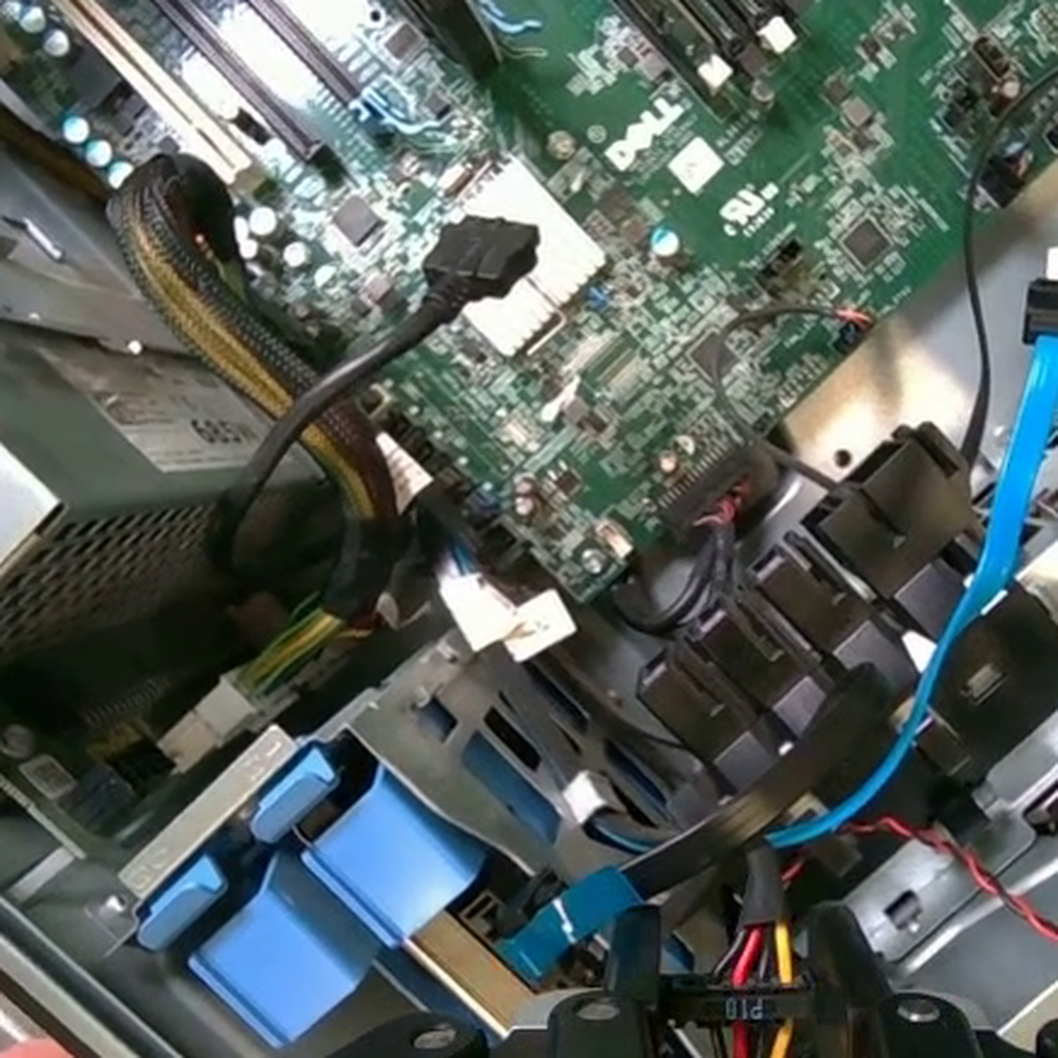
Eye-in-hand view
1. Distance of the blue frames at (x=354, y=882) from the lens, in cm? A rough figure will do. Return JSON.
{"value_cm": 18}
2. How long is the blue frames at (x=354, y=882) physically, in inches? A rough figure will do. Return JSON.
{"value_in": 2}
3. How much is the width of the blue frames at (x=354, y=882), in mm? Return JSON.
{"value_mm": 35}
